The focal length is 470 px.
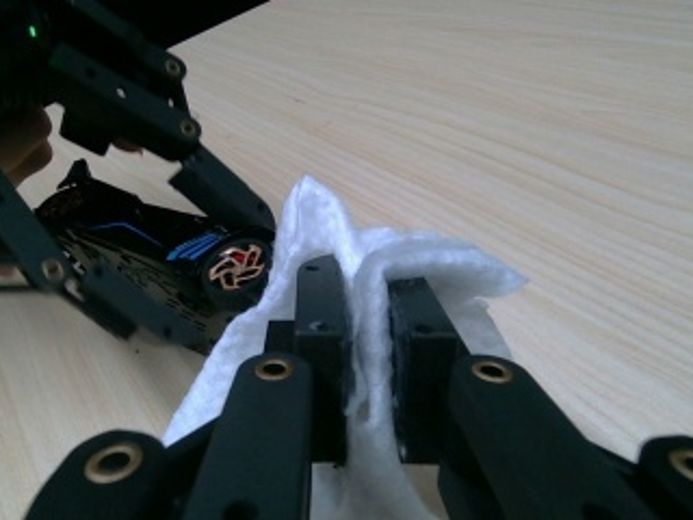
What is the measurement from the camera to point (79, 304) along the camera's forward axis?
13.6cm

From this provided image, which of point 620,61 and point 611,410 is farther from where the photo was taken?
point 620,61

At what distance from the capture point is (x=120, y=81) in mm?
144

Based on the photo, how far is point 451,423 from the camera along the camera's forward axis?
0.228 feet

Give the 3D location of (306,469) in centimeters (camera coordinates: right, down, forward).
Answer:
(-0.5, 2.3, 5.2)

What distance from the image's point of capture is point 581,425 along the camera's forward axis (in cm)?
15.3

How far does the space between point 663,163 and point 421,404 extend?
220 mm

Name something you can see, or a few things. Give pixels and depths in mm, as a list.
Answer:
- white wipe (358, 315): 90 mm

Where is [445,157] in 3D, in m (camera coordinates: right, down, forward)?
(0.053, -0.057, 0.264)

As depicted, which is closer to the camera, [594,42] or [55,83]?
[55,83]

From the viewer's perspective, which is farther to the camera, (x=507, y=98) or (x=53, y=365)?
(x=507, y=98)

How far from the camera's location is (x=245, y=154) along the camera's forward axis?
29.8cm

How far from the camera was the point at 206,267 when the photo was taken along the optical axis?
0.126m

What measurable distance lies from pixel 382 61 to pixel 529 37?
0.348ft

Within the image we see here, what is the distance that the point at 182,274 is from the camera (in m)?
0.136

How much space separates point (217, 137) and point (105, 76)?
7.20 inches

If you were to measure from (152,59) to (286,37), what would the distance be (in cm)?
31.2

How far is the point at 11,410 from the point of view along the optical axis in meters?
0.184
